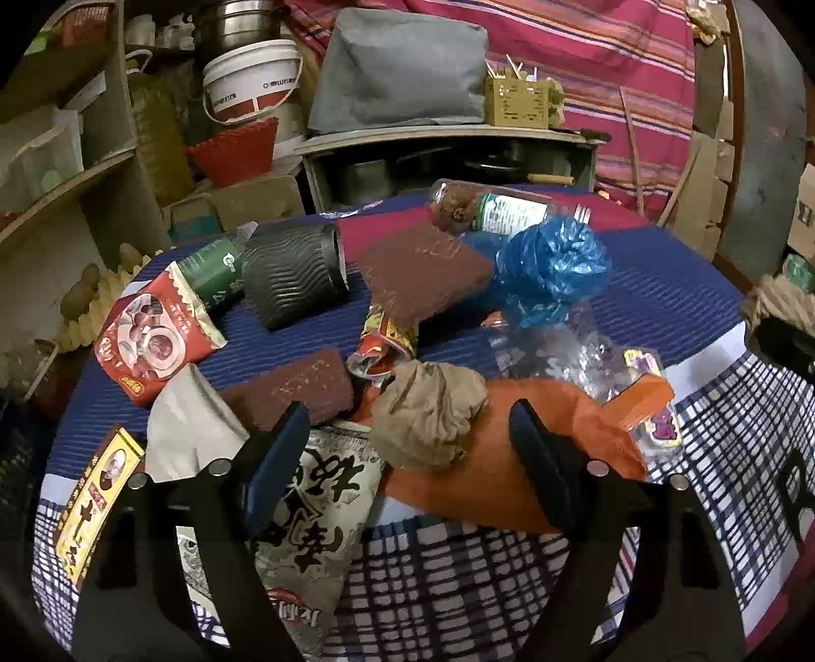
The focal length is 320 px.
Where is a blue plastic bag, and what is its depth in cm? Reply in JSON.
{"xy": [550, 265], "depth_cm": 13.4}
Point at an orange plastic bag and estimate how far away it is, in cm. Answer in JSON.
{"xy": [484, 488], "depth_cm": 10.8}
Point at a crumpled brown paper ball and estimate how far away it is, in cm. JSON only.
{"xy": [428, 412], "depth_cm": 10.6}
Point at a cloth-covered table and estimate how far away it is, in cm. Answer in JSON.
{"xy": [661, 285], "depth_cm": 21.5}
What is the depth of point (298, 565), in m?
0.088
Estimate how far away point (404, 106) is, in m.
0.651
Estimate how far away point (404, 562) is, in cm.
10.2
